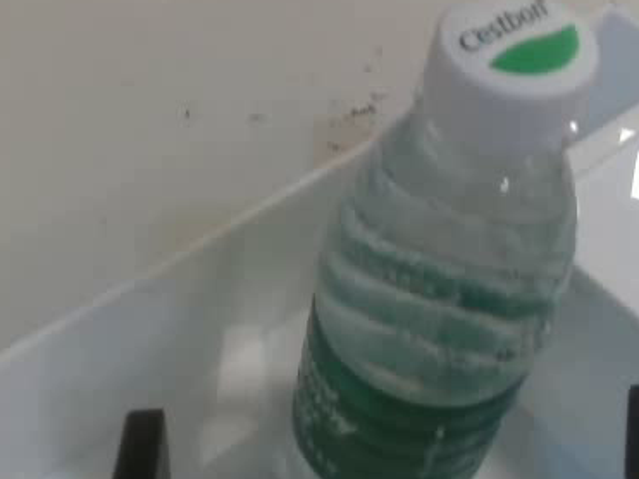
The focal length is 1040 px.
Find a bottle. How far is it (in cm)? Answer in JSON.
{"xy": [450, 242], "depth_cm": 23.1}
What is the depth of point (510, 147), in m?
0.210
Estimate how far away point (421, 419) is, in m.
0.262
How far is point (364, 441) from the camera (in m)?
0.278
